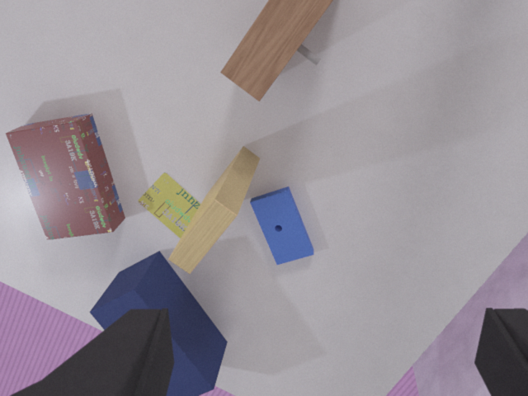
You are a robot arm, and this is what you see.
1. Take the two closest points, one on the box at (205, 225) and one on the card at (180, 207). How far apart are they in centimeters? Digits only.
1.4
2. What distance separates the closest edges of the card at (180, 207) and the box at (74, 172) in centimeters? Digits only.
2.2
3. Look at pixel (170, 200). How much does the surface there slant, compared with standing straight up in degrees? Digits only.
90
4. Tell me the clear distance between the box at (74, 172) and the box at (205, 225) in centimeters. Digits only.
10.8
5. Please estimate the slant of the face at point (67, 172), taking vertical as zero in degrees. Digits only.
90
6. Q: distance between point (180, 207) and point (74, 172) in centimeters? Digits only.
12.4
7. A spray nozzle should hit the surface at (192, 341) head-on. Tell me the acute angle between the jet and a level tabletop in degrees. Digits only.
0
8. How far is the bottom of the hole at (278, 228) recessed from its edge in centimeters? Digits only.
0.9
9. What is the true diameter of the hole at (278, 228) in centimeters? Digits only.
0.9
